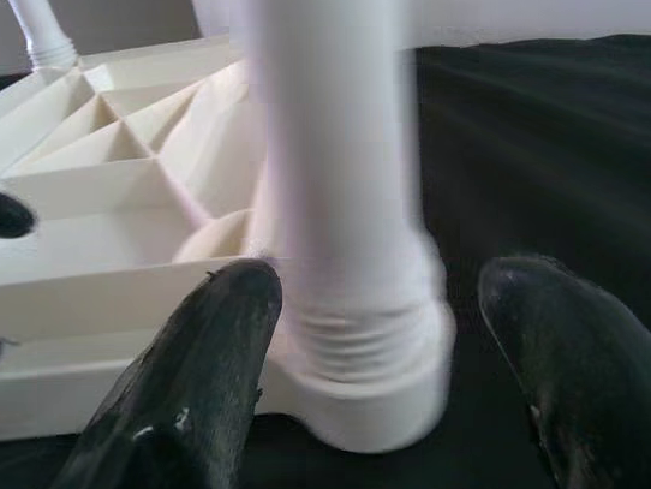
**How far away from the viewer does pixel (x=210, y=487) sit?
A: 9 cm
B: 6 cm**
B

**i need the depth for pixel (x=43, y=190)
A: 13 cm
B: 46 cm
C: 19 cm
D: 30 cm**
D

**Tell me how far into the scene pixel (x=95, y=151) sits, measured from the camera.
A: 14 cm
B: 9 cm
C: 22 cm
D: 35 cm**
D

**Which object lies further away from the lens, pixel (x=465, y=24) or pixel (x=346, y=282)?
A: pixel (x=346, y=282)
B: pixel (x=465, y=24)**
B

